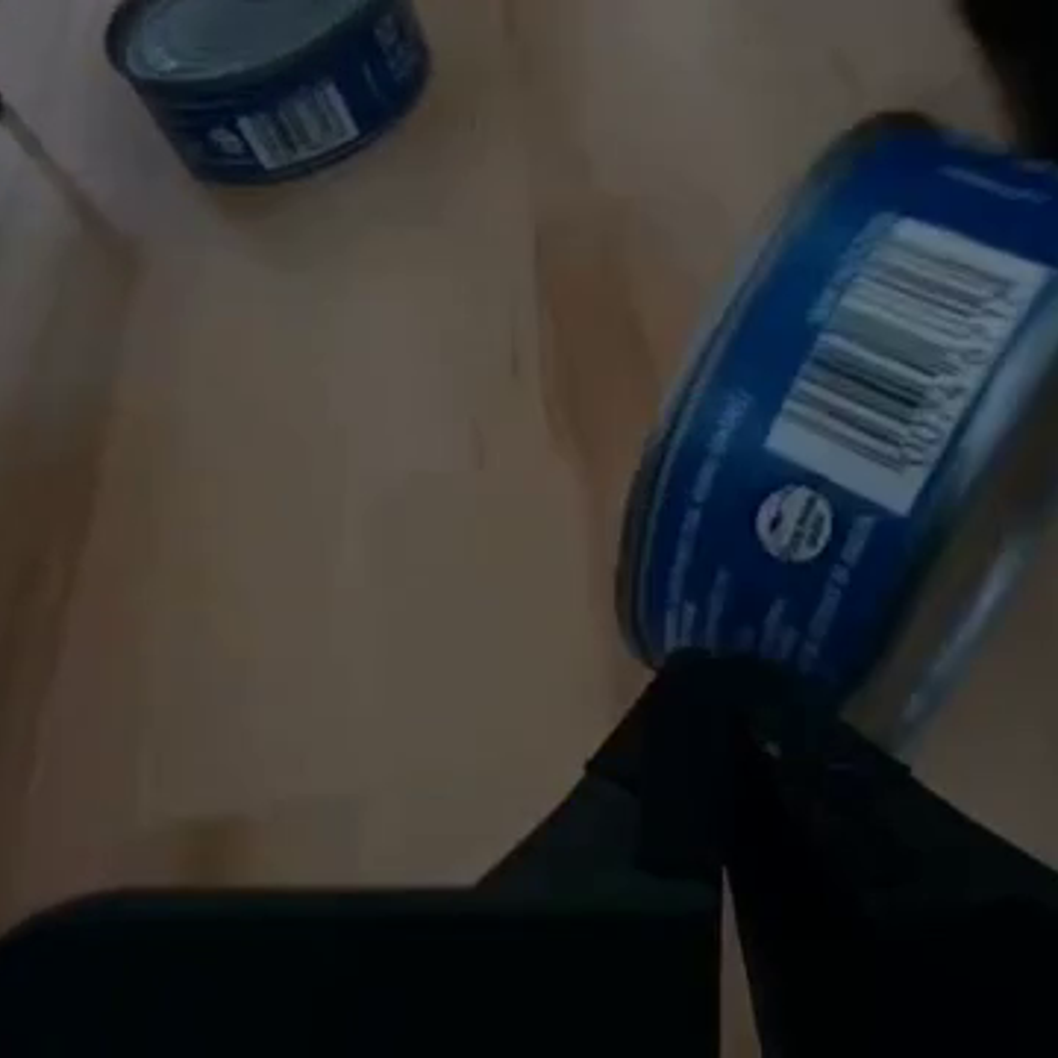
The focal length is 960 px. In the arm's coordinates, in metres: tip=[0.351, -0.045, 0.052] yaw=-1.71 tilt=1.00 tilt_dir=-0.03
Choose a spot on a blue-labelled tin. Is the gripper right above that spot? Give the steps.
Blue-labelled tin: at (277, 83)
Where the gripper would land: (769, 850)
Gap right in the picture ≈ -0.111 m
Gap up in the picture ≈ 0.195 m
Picture right, in the arm's axes = (cos(yaw), sin(yaw)) = (cos(-1.71), sin(-1.71)) = (-0.139, -0.990)
Picture up, in the arm's axes = (-sin(yaw), cos(yaw)) = (0.990, -0.139)
Move = gap right × picture right + gap up × picture up = -0.111 × (-0.139, -0.990) + 0.195 × (0.990, -0.139) = (0.208, 0.083) m
Target = tip + move = (0.351, -0.045) + (0.208, 0.083) = (0.559, 0.038) m
Length of the move = √(0.208² + 0.083²) = 0.224 m
Lined up (within 0.02 m)? 0.224 ≥ 0.02, so no
